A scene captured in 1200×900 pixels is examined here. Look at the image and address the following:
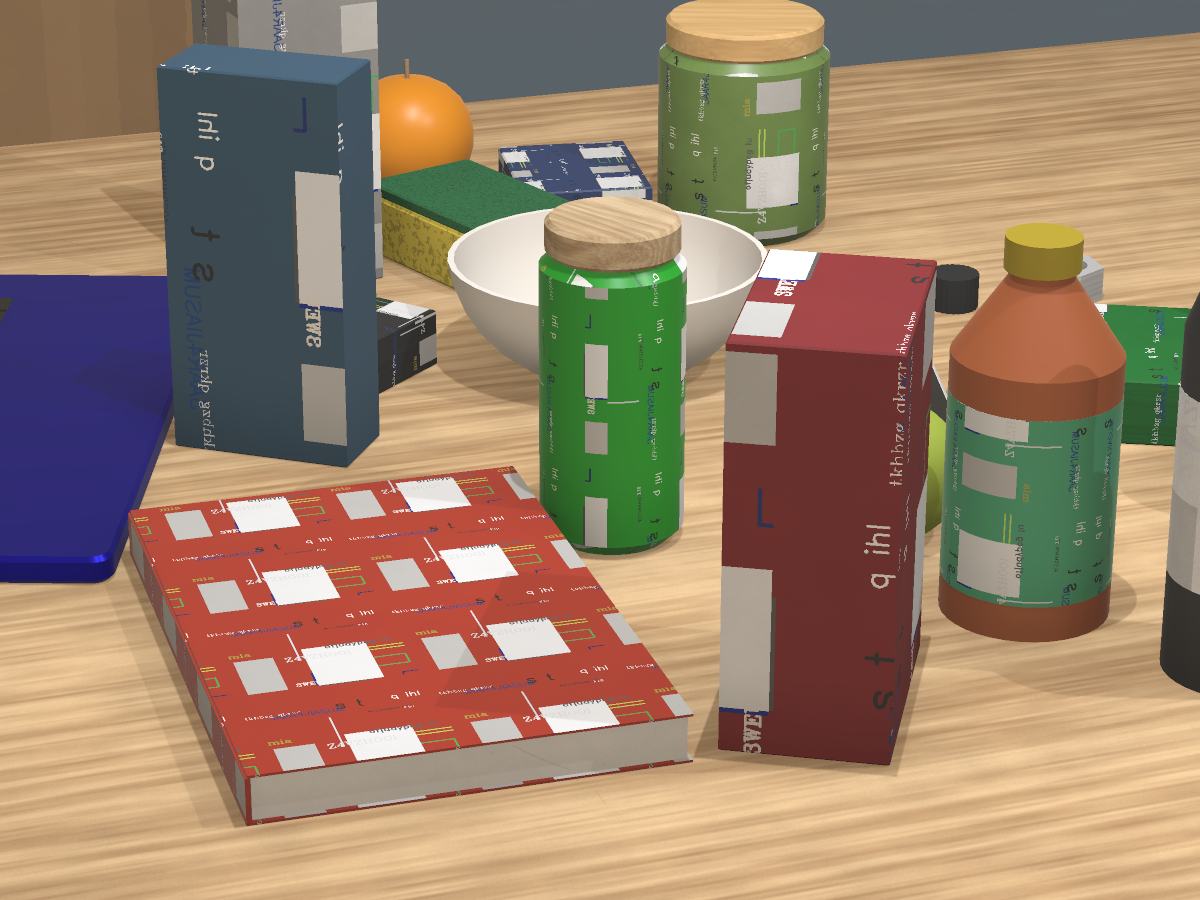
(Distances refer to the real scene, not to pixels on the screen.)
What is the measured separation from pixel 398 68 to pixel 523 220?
357.4cm

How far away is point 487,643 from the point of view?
1.246 metres

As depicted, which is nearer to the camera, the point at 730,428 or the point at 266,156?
the point at 730,428

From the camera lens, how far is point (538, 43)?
527.1cm

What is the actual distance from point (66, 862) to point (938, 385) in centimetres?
54.5

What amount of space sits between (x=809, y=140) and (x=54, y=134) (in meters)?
2.313

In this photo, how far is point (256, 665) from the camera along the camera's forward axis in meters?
1.228

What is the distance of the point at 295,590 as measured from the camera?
1.289 m

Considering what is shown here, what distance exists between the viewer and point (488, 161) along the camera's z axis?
1.862 metres

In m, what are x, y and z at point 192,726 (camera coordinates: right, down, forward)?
(-0.151, 0.102, 1.226)

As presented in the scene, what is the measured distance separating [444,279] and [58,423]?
0.878 feet

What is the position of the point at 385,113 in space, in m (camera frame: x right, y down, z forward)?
(-0.114, -0.179, 1.763)

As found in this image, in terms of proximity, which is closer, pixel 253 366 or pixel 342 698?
pixel 342 698

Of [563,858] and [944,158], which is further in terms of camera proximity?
[944,158]

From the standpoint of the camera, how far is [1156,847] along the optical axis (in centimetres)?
114.4

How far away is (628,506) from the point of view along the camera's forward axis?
1354 millimetres

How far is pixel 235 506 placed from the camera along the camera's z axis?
136.4 centimetres
